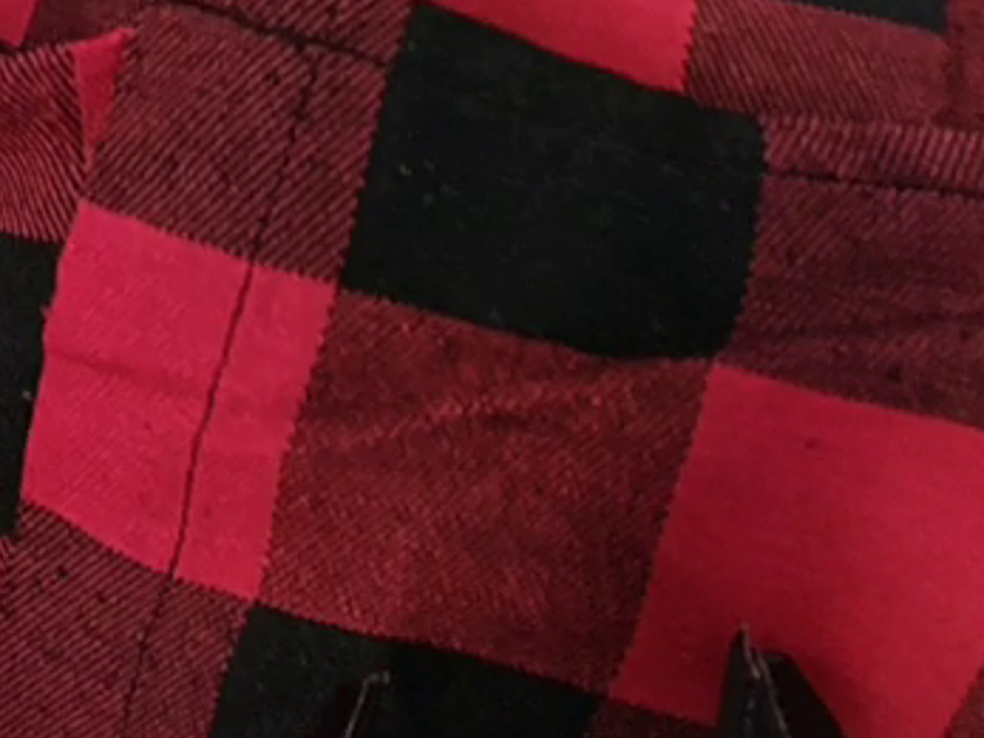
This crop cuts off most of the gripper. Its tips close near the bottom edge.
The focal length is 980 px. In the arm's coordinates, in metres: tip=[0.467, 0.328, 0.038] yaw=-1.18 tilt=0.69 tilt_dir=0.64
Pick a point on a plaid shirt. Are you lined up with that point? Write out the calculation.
Plaid shirt: pixel (514, 126)
Going straight down, the gripper lands at: (558, 715)
Gap right in the picture ≈ 0.000 m
Gap up in the picture ≈ 0.061 m
Picture right, in the arm's axes = (cos(yaw), sin(yaw)) = (cos(-1.18), sin(-1.18)) = (0.381, -0.925)
Picture up, in the arm's axes = (-sin(yaw), cos(yaw)) = (0.925, 0.381)
Move = gap right × picture right + gap up × picture up = 0.000 × (0.381, -0.925) + 0.061 × (0.925, 0.381) = (0.056, 0.023) m
Target = tip + move = (0.467, 0.328) + (0.056, 0.023) = (0.523, 0.351) m
Length of the move = √(0.056² + 0.023²) = 0.061 m
Lined up (within 0.02 m)? 0.061 ≥ 0.02, so no
